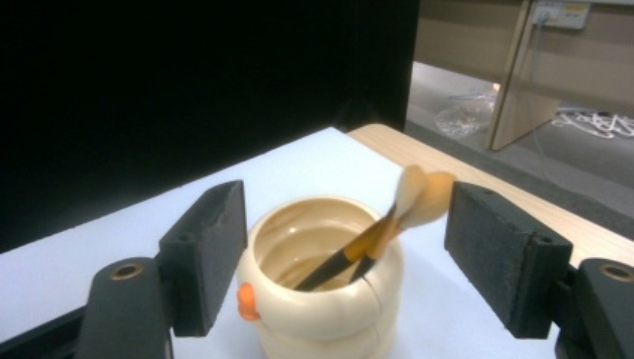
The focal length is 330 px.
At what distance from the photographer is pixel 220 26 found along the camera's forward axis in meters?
0.921

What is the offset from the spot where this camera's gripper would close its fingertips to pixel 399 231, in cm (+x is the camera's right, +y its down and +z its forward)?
(3.4, 1.9, 5.4)

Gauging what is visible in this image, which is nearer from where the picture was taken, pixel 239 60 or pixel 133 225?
pixel 133 225

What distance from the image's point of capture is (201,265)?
0.071 m

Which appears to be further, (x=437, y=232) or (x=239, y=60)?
(x=239, y=60)

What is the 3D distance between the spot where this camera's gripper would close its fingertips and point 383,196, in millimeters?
274

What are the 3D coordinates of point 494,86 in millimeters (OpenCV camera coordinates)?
(1242, -660, 2261)

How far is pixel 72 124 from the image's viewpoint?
77.3cm

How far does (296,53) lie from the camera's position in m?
1.147

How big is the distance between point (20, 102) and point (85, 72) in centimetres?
14.3

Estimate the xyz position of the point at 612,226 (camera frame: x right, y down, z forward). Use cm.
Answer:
(109.5, 17.1, 119.6)

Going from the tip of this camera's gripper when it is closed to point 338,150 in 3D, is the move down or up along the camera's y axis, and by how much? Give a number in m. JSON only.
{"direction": "up", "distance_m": 0.049}

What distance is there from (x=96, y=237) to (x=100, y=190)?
62.8 cm

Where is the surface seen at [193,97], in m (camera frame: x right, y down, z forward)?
(-0.358, -0.241, 0.947)

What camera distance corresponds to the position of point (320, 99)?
132.0 cm

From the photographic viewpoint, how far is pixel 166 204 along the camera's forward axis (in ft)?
1.276

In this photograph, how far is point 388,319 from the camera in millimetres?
192

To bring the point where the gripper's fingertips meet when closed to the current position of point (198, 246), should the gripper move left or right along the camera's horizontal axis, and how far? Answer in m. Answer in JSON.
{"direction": "left", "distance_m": 0.034}

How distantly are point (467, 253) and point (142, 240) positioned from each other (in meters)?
0.339

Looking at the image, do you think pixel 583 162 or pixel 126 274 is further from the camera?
pixel 583 162

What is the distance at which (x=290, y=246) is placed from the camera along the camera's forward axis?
229 millimetres

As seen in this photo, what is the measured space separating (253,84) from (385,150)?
0.713m

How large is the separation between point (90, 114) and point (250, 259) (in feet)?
2.686

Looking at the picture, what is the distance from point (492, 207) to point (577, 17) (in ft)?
5.055

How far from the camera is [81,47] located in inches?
28.57

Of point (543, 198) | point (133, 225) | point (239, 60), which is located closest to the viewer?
point (133, 225)

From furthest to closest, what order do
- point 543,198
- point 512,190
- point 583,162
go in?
point 583,162 → point 543,198 → point 512,190
